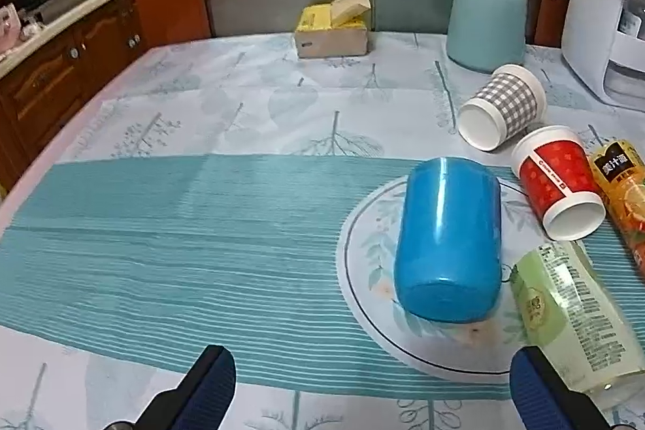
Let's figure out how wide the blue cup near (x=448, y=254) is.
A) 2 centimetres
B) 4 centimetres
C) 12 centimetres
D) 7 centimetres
D
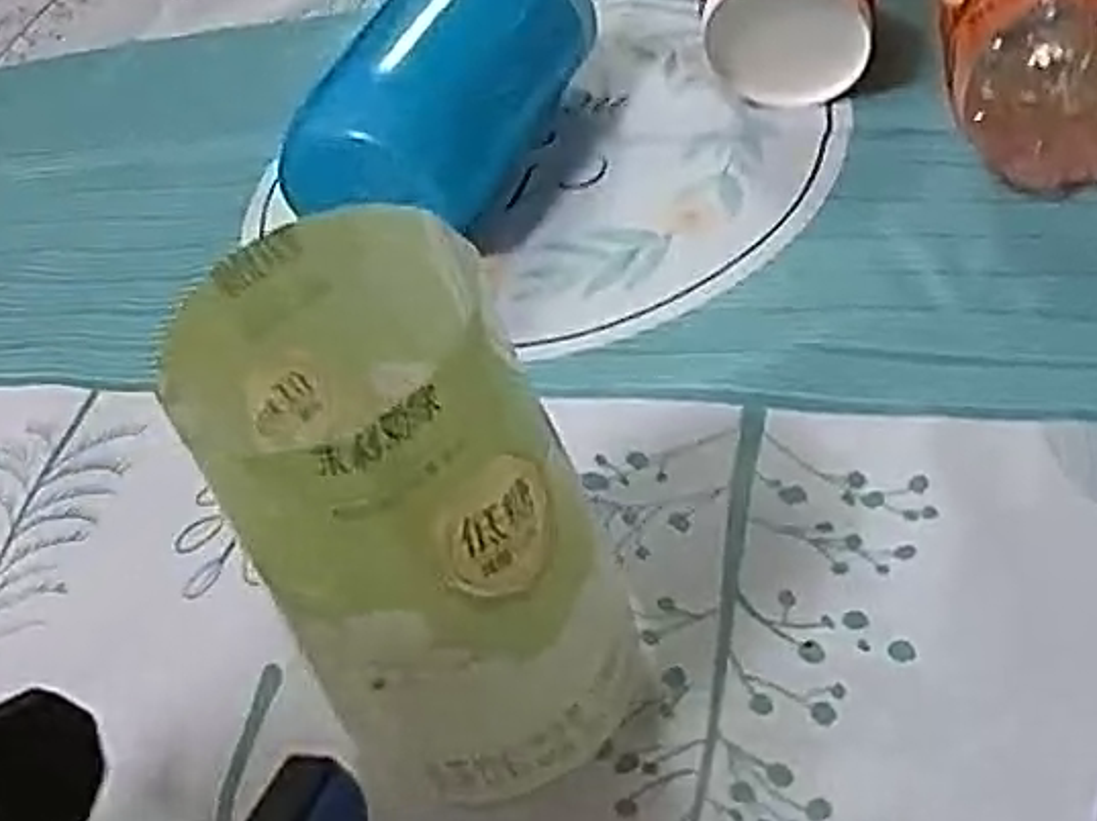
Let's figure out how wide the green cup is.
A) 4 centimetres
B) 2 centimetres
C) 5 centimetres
C
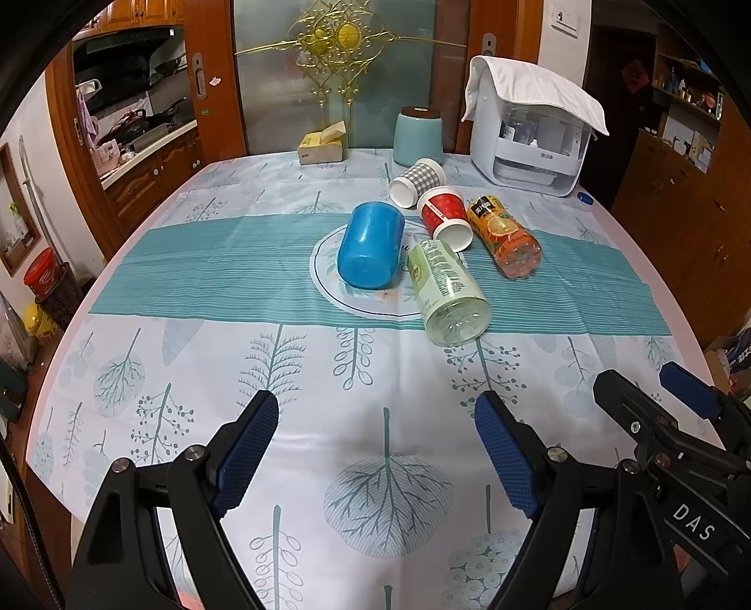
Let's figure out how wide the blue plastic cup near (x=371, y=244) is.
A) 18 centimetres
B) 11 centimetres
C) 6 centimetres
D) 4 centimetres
C
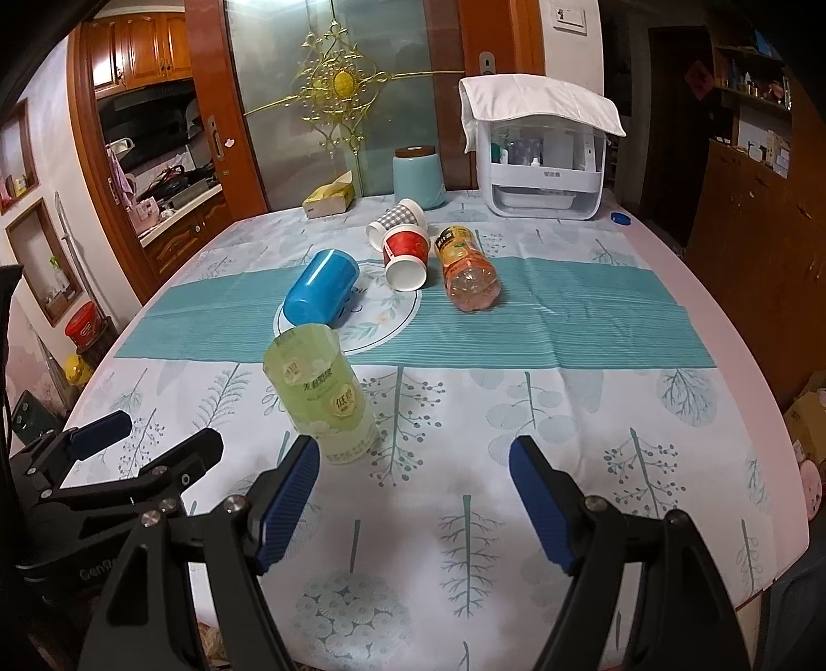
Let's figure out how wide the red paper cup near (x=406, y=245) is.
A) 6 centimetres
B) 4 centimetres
A
